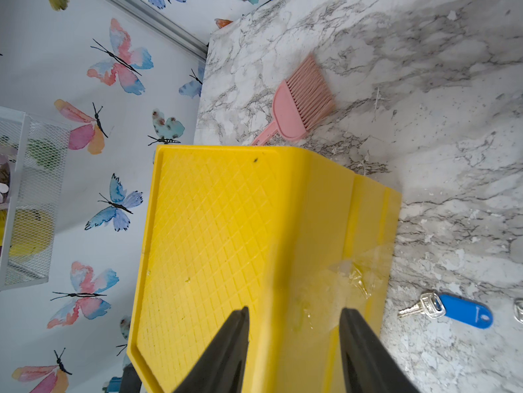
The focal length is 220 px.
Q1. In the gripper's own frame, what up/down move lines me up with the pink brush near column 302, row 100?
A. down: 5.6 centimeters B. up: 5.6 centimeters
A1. B. up: 5.6 centimeters

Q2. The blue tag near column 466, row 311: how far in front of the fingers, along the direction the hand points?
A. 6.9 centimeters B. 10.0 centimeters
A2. B. 10.0 centimeters

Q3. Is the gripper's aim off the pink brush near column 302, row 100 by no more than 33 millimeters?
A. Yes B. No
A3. B. No

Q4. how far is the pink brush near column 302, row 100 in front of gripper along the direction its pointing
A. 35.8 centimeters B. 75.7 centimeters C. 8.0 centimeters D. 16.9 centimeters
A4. A. 35.8 centimeters

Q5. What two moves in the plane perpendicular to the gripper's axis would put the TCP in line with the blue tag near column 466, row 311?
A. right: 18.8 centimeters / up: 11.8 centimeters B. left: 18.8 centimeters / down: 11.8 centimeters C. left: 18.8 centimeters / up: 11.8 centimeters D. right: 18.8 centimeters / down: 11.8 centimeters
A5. D. right: 18.8 centimeters / down: 11.8 centimeters

